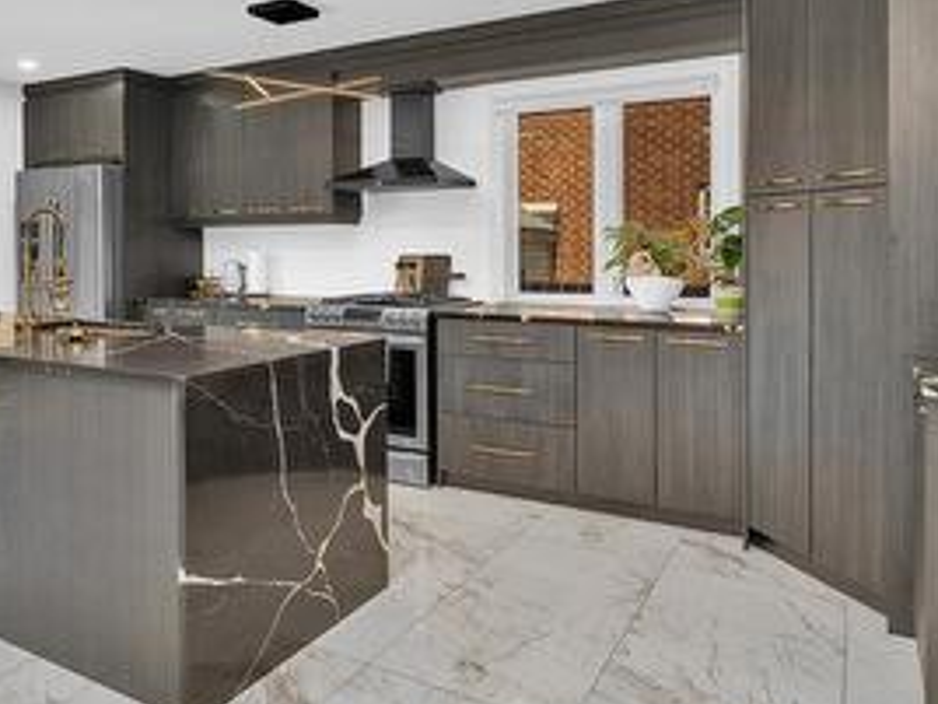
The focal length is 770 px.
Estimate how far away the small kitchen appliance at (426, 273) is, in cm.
471.1
